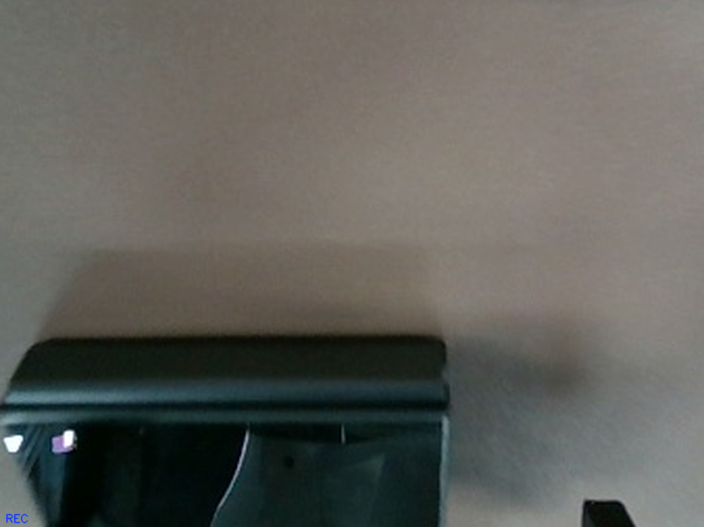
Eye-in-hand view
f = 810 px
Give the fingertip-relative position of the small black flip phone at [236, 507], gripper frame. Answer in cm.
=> left: 1.8 centimeters / up: 1.2 centimeters / back: 2.0 centimeters
